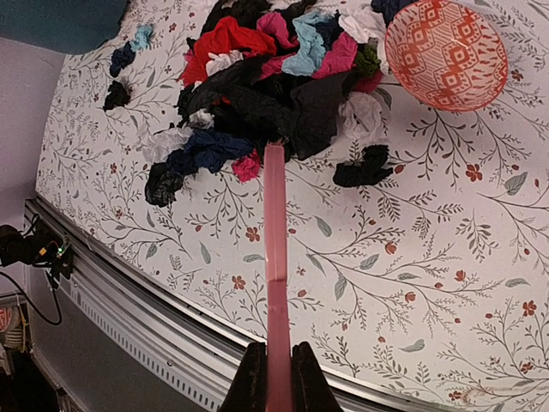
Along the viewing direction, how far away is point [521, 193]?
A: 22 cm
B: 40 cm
A
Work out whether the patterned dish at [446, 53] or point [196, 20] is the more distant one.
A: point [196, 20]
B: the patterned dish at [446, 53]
A
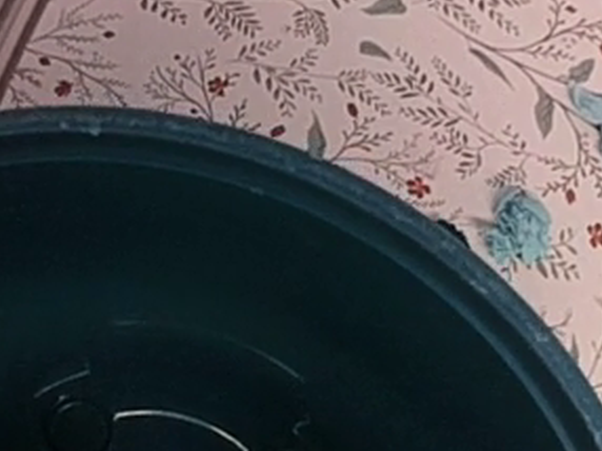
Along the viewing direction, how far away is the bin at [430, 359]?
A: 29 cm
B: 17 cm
B
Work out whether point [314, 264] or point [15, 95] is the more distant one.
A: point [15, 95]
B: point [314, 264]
A
